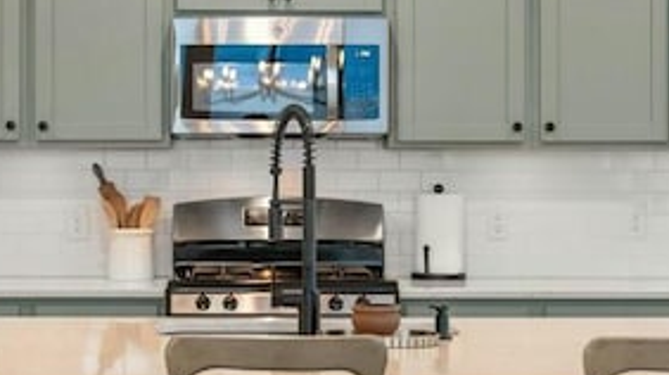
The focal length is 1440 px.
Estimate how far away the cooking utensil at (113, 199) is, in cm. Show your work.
Edges: (98, 162), (123, 228)
Physical span ≈ 26.4 cm
Span in pixels = √((123 − 98)² + (228 − 162)²) = 71 px
Distance = focal length × physical span / span in pixels = 1440 × 26.4 / 71 = 535.4 cm
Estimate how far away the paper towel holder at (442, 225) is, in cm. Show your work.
Edges: (438, 182), (438, 279)
Physical span ≈ 36.3 cm
Span in pixels = 279 − 182 = 97 px
Distance = focal length × physical span / span in pixels = 1440 × 36.3 / 97 = 538.9 cm
